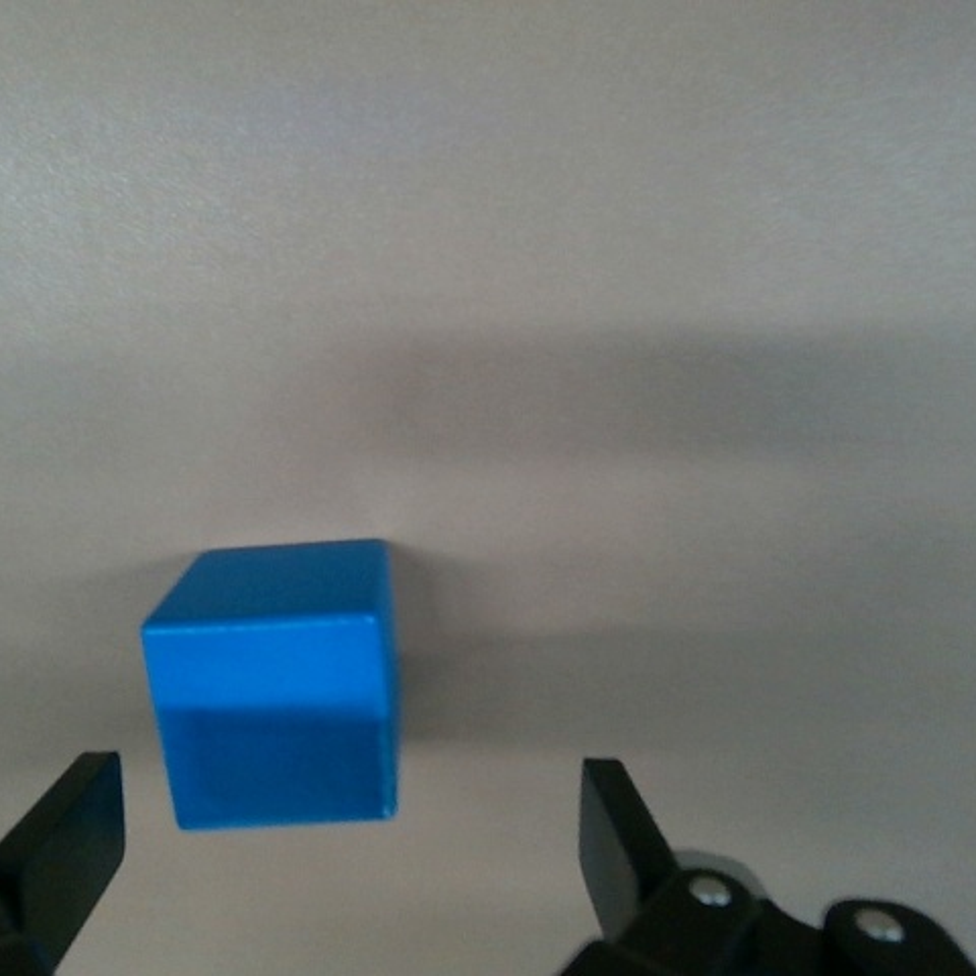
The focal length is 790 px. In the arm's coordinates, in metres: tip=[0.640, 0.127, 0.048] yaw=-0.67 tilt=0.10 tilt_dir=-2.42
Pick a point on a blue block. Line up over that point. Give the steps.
Blue block: pixel (279, 682)
Spot straight below the gripper: (361, 768)
Error right in the image ≈ -0.016 m
Error up in the image ≈ 0.020 m
Image right, in the arm's axes = (cos(yaw), sin(yaw)) = (cos(-0.67), sin(-0.67)) = (0.784, -0.621)
Image up, in the arm's axes = (-sin(yaw), cos(yaw)) = (0.621, 0.784)
Move = error right × image right + error up × image up = -0.016 × (0.784, -0.621) + 0.020 × (0.621, 0.784) = (0.000, 0.026) m
Goal = tip + move = (0.640, 0.127) + (0.000, 0.026) = (0.640, 0.153) m
Length of the move = √(0.000² + 0.026²) = 0.026 m
Lined up before the move (within 0.02 m)? 0.026 ≥ 0.02, so no
